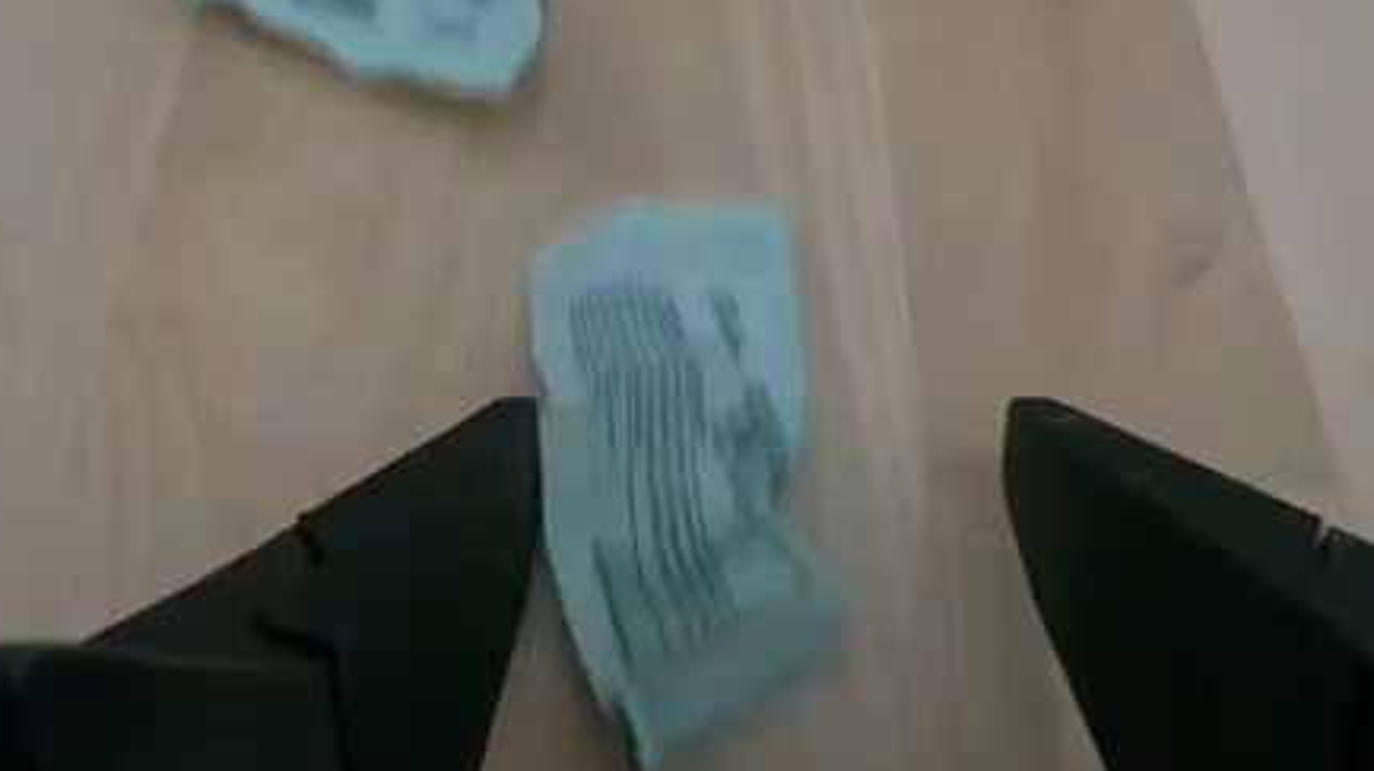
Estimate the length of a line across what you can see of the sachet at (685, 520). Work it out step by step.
Actual span: about 6.0 cm
Edge pixels: (643, 202), (713, 728)
Span in the image = sqrt((713 - 643)^2 + (728 - 202)^2) = 531 px
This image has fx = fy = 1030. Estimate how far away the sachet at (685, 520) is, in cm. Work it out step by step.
Distance from the camera = focal length * actual span / span in the image = 1030 * 6.0 / 531 = 11.6 cm
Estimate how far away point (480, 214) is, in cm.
12.8
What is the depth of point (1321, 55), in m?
0.149
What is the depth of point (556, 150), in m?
0.133
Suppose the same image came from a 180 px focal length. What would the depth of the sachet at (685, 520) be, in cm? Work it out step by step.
Distance from the camera = focal length * actual span / span in the image = 180 * 6.0 / 531 = 2.0 cm
